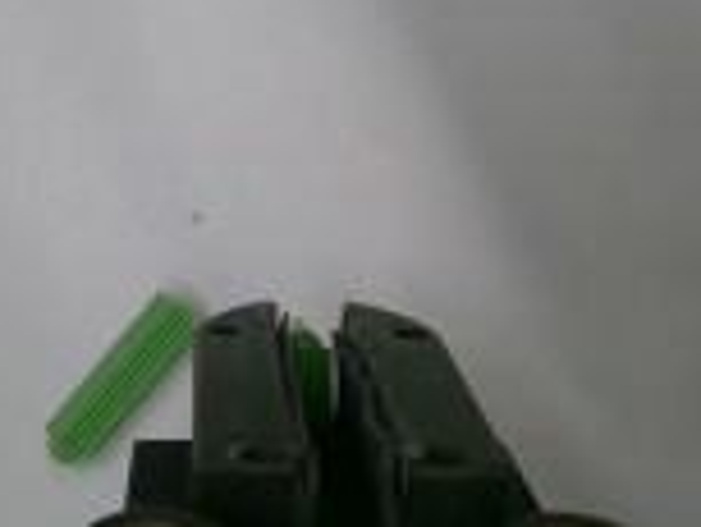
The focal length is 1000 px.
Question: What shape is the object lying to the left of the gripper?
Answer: It is a long, narrow bar with straight sides.

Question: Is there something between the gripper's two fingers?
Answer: Yes, something is visible between the two fingers.

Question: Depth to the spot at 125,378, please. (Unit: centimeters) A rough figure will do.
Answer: 12 cm

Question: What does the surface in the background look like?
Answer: It is a plain, pale white or grey surface with a soft shadow on the right.

